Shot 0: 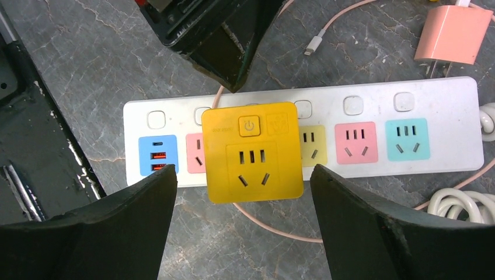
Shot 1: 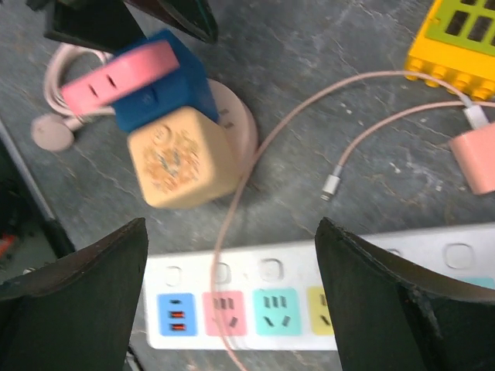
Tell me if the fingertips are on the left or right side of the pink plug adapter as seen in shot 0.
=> left
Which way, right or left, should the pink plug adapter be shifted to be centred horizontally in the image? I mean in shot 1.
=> right
